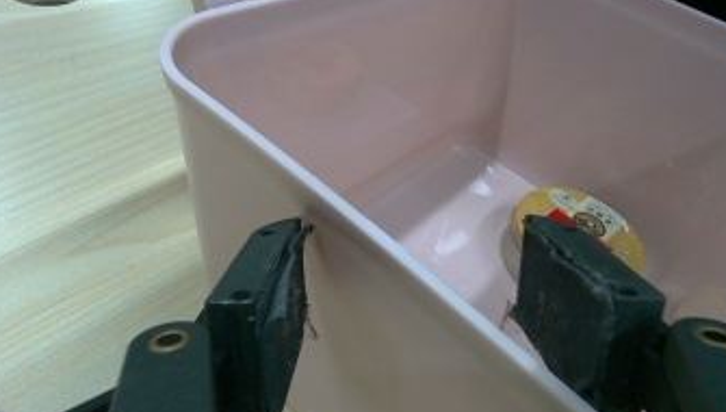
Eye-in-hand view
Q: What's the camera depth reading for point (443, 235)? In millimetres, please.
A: Roughly 257 millimeters from the viewpoint.
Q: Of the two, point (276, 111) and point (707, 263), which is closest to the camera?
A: The closer one is point (276, 111).
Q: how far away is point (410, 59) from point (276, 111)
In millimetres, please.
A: Around 81 millimeters.
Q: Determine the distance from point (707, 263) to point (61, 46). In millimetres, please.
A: Best guess: 420 millimeters.
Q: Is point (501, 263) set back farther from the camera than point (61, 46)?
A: nope
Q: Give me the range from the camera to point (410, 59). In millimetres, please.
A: 241 millimeters or so.
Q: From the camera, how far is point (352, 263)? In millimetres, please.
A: I'd estimate 94 millimeters.
